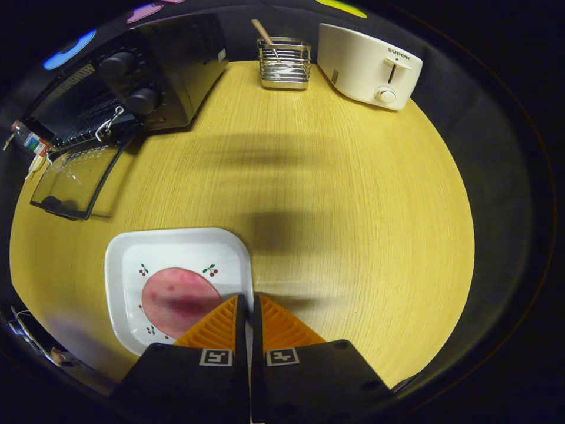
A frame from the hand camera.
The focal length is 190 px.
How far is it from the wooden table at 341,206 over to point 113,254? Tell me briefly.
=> Straight line: 25.4 cm.
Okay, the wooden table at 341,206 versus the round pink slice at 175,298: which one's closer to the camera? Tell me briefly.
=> The round pink slice, it seems.
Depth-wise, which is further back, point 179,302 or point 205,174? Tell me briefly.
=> Point 205,174, by depth.
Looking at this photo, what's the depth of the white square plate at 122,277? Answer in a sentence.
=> Its depth is about 14.5 cm.
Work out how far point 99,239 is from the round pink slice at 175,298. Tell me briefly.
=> Looks like 15.2 cm.
